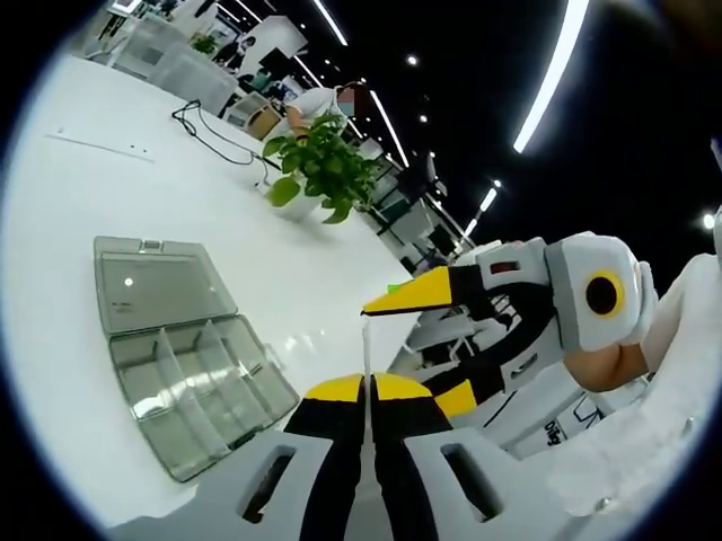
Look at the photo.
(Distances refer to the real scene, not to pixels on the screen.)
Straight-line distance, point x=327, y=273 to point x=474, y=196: 5.30 metres.
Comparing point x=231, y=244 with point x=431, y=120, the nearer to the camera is point x=231, y=244.
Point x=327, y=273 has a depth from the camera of 0.61 metres.
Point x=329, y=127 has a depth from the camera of 0.60 metres.
